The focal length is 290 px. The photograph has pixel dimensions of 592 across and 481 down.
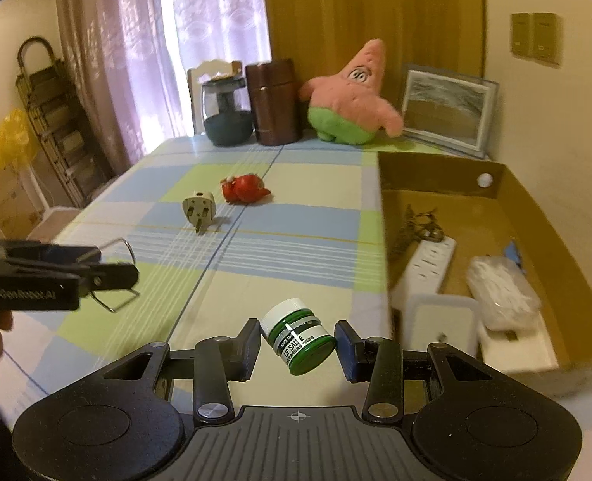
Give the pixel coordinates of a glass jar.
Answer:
(225, 113)

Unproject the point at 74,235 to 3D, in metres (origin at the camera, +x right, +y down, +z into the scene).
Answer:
(-0.421, -0.016, 0.434)

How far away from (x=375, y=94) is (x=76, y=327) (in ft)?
2.114

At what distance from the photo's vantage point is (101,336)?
26.2 cm

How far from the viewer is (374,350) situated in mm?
93

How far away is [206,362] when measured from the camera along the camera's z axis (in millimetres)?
77

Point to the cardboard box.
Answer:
(384, 222)

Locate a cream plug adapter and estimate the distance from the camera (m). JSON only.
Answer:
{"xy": [199, 210], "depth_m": 0.394}

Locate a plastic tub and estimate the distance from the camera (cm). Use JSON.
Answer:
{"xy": [500, 291], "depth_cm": 21.9}

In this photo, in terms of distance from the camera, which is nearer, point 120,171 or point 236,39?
point 236,39

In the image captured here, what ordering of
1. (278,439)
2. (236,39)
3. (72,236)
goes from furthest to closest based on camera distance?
(236,39) → (72,236) → (278,439)

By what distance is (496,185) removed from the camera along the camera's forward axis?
1.234 ft

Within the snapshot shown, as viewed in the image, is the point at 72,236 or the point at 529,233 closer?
the point at 529,233

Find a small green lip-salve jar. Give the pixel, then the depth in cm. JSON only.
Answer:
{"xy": [298, 343], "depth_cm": 12.1}

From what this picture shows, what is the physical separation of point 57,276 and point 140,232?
1.079ft

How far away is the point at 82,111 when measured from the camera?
1.638m

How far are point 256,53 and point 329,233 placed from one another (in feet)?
4.619

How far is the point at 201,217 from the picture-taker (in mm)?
400

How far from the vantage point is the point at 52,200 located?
1509 mm

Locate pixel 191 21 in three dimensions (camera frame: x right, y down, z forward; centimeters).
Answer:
(-57.4, -122.4, 119.4)

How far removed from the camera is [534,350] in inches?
7.52

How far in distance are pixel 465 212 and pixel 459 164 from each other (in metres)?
0.075

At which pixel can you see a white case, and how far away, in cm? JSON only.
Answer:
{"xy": [440, 324], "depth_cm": 18.9}
